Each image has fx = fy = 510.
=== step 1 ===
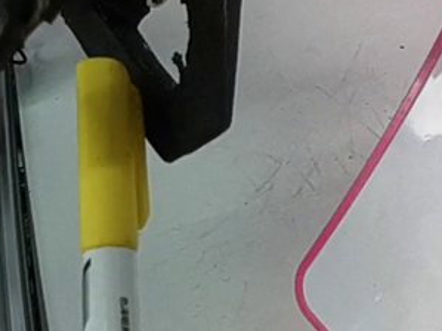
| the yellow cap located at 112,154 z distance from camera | 0.094 m |
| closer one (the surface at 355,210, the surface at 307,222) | the surface at 355,210 |
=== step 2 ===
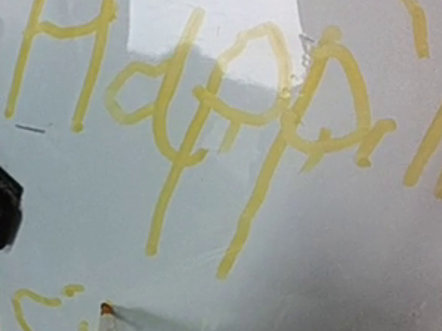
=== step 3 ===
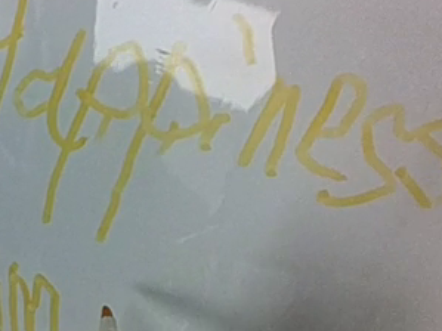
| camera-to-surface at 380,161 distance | 0.136 m |
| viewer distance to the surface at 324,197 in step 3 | 0.141 m |
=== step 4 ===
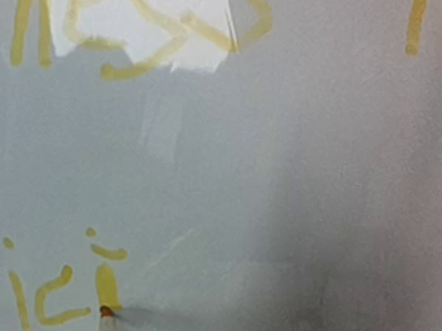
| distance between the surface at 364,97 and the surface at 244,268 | 0.051 m |
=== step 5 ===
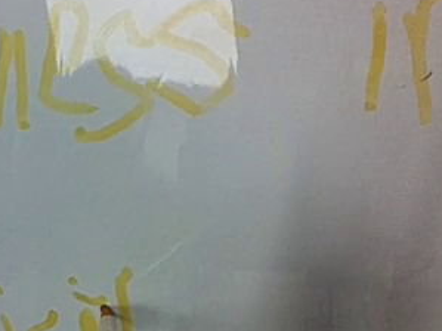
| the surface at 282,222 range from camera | 0.123 m |
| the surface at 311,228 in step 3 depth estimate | 0.143 m |
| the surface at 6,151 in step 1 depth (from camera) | 0.452 m |
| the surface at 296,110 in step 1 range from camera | 0.468 m |
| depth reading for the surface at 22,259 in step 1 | 0.376 m |
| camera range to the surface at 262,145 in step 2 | 0.117 m |
